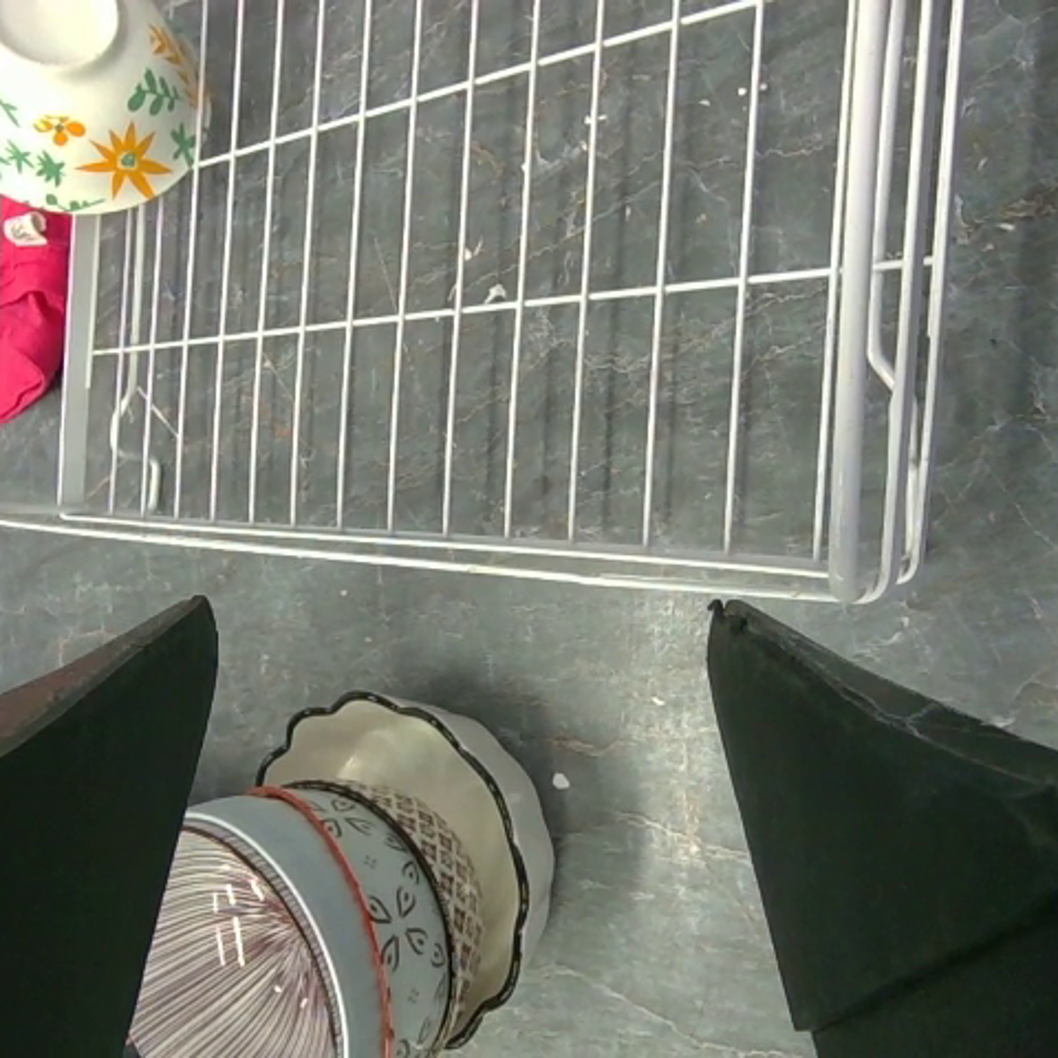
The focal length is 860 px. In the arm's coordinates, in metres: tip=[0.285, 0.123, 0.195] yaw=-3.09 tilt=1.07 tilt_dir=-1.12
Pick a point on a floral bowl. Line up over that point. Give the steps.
Floral bowl: at (65, 104)
Going straight down, the gripper lands at: (765, 600)
Error right in the picture ≈ -0.246 m
Error up in the picture ≈ 0.202 m
Picture right, in the arm's axes = (cos(yaw), sin(yaw)) = (cos(-3.09), sin(-3.09)) = (-0.999, -0.052)
Picture up, in the arm's axes = (-sin(yaw), cos(yaw)) = (0.052, -0.999)
Move = error right × picture right + error up × picture up = -0.246 × (-0.999, -0.052) + 0.202 × (0.052, -0.999) = (0.256, -0.189) m
Goal = tip + move = (0.285, 0.123) + (0.256, -0.189) = (0.541, -0.066) m
Length of the move = √(0.256² + (-0.189)²) = 0.318 m
Already lined up (within 0.02 m)? 0.318 ≥ 0.02, so no
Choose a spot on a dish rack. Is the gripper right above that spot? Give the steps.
Dish rack: at (554, 351)
Going straight down, the gripper lands at: (765, 600)
Error right in the picture ≈ -0.081 m
Error up in the picture ≈ 0.098 m
Picture right, in the arm's axes = (cos(yaw), sin(yaw)) = (cos(-3.09), sin(-3.09)) = (-0.999, -0.052)
Picture up, in the arm's axes = (-sin(yaw), cos(yaw)) = (0.052, -0.999)
Move = error right × picture right + error up × picture up = -0.081 × (-0.999, -0.052) + 0.098 × (0.052, -0.999) = (0.086, -0.094) m
Goal = tip + move = (0.285, 0.123) + (0.086, -0.094) = (0.371, 0.029) m
Length of the move = √(0.086² + (-0.094)²) = 0.127 m
Lined up (within 0.02 m)? 0.127 ≥ 0.02, so no
